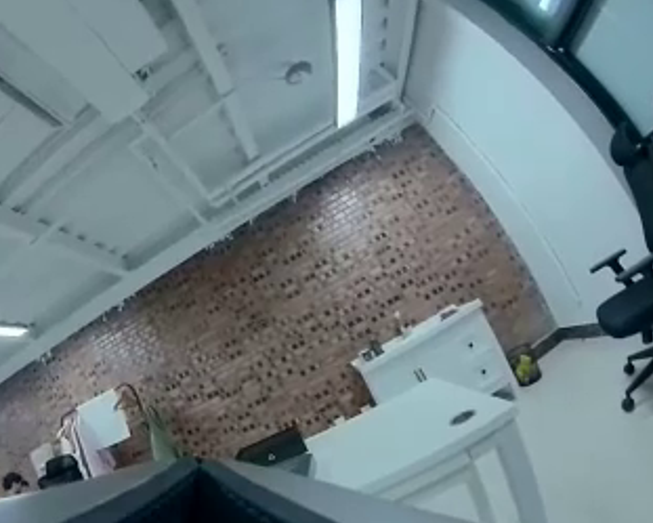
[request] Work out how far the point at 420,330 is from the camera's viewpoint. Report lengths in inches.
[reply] I'd estimate 104.6 inches.
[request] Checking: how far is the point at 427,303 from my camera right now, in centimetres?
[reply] Close to 283.6 centimetres.
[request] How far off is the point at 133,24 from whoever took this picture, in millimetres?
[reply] About 1068 millimetres from the camera.
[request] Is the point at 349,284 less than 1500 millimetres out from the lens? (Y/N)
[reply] N
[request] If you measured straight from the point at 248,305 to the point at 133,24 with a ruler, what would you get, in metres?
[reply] Around 2.300 metres, point to point.
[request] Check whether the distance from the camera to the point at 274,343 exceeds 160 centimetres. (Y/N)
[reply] Y
